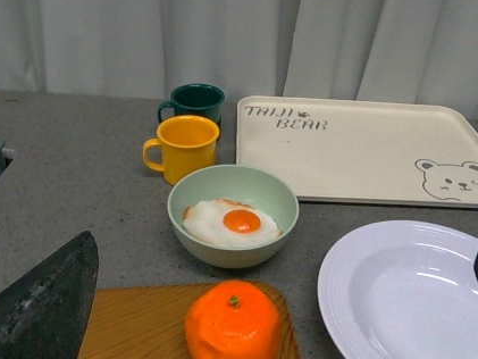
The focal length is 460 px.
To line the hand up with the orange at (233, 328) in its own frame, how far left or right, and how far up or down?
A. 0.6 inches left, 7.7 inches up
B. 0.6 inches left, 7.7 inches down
B
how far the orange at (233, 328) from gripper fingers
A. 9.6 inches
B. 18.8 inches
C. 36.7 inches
A
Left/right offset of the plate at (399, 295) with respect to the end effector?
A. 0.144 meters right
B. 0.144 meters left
A
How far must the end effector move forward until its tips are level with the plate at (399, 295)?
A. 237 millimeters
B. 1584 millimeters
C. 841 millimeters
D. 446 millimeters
A
